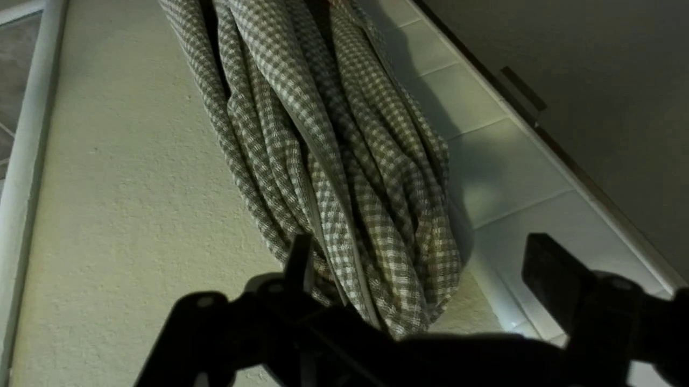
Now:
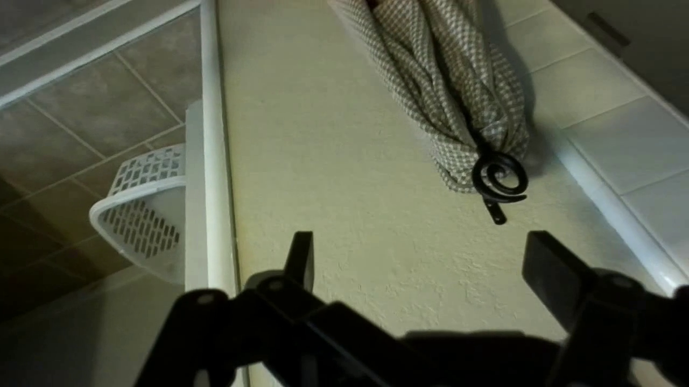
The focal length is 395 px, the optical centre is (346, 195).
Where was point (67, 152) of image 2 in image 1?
out of view
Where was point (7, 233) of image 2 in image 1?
out of view
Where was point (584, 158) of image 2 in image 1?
[494, 275]
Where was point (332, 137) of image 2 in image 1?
[178, 211]
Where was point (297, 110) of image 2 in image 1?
[138, 166]
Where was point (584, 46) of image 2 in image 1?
[495, 116]
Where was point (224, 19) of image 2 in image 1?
[70, 27]
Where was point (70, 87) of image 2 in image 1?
out of view
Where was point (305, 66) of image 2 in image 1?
[160, 102]
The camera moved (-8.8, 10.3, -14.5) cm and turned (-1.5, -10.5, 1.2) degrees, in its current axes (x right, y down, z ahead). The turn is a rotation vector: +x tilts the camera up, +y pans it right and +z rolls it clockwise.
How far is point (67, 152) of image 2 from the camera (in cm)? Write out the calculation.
In image 1: out of view, so can't triangulate
Depth ≈ 129.4 cm
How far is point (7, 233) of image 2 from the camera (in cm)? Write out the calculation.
In image 1: out of view, so can't triangulate
Depth ≈ 150.2 cm
